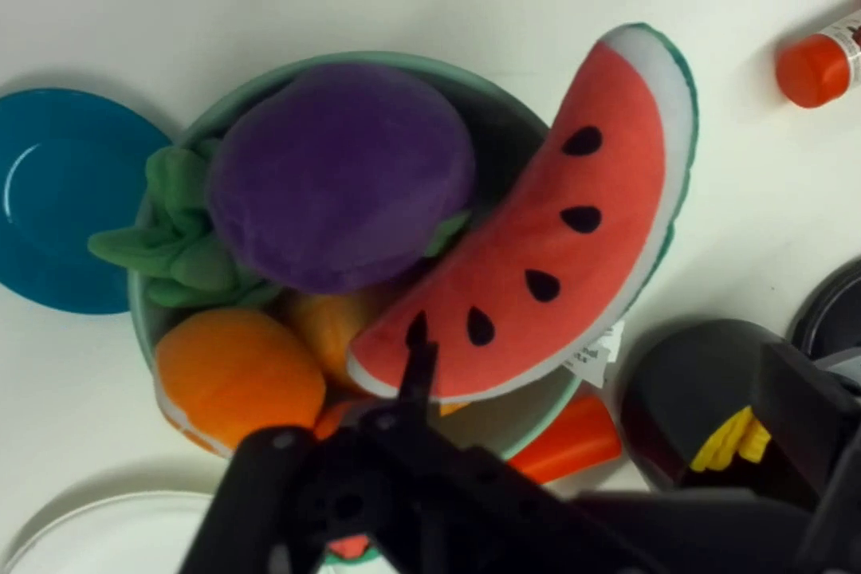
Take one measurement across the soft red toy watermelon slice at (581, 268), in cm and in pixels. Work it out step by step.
Actual span ~ 4.7 cm
Edges: (501, 203), (628, 307)
Span in pixels = sqrt((628 - 501)**2 + (307 - 203)**2) = 164 px
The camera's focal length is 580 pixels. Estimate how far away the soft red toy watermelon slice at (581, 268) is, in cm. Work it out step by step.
Depth = focal length * actual span / span in pixels = 580 * 4.7 / 164 = 16.6 cm
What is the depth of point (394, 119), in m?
0.158
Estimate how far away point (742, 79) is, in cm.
29.5
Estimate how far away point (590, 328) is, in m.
0.163
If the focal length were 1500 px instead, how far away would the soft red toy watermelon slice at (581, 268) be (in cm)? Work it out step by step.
Depth = focal length * actual span / span in pixels = 1500 * 4.7 / 164 = 43.0 cm
